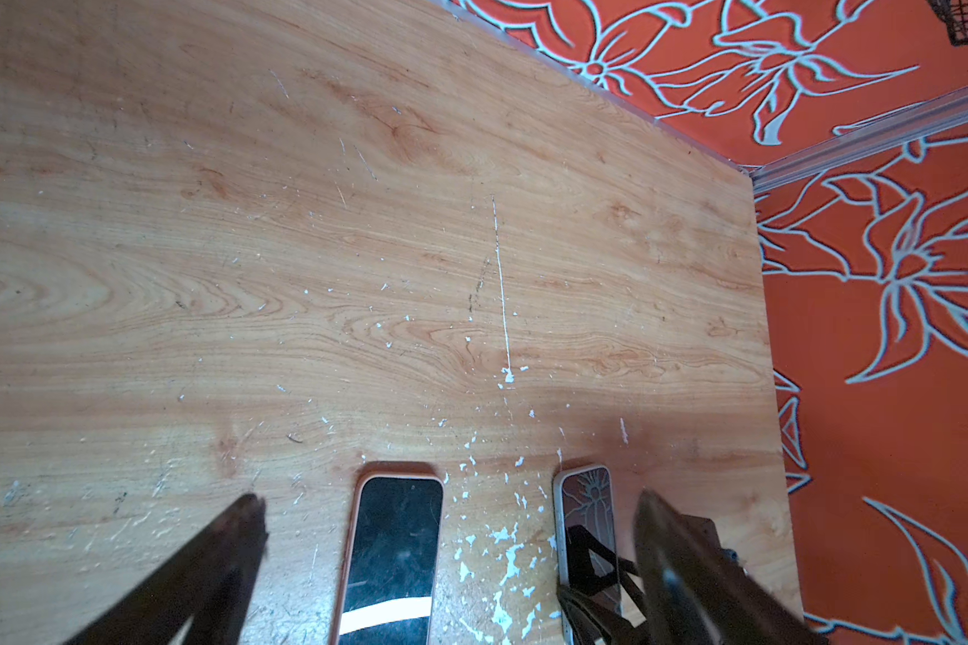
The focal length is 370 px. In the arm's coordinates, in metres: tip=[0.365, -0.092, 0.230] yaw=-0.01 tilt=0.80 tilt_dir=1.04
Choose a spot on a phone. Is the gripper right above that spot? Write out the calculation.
Phone: pixel (392, 549)
Going straight down, the gripper lands at: (305, 428)
Error right in the picture ≈ 0.069 m
Error up in the picture ≈ -0.086 m
Picture right, in the arm's axes = (cos(yaw), sin(yaw)) = (cos(-0.01), sin(-0.01)) = (1.000, -0.010)
Picture up, in the arm's axes = (-sin(yaw), cos(yaw)) = (0.010, 1.000)
Move = error right × picture right + error up × picture up = 0.069 × (1.000, -0.010) + (-0.086) × (0.010, 1.000) = (0.068, -0.087) m
New position = tip + move = (0.365, -0.092) + (0.068, -0.087) = (0.433, -0.179) m
Length of the move = √(0.068² + (-0.087)²) = 0.110 m
Lined up (within 0.02 m)? 0.110 ≥ 0.02, so no
